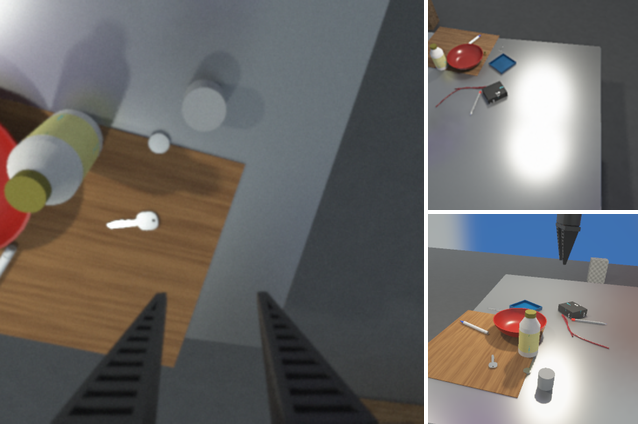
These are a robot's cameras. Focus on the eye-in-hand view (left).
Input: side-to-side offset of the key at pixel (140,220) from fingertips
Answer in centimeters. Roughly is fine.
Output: Close to 8 centimeters to the left.
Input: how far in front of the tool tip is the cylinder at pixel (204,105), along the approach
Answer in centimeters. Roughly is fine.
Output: Close to 26 centimeters.
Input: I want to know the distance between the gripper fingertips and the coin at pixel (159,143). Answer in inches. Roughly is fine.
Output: That's about 12 inches.
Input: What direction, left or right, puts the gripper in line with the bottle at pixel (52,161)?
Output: Left, I think.
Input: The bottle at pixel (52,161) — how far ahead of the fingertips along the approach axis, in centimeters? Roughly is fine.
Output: 19 centimeters forward.
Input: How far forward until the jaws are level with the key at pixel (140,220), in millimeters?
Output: Approx. 288 millimeters.
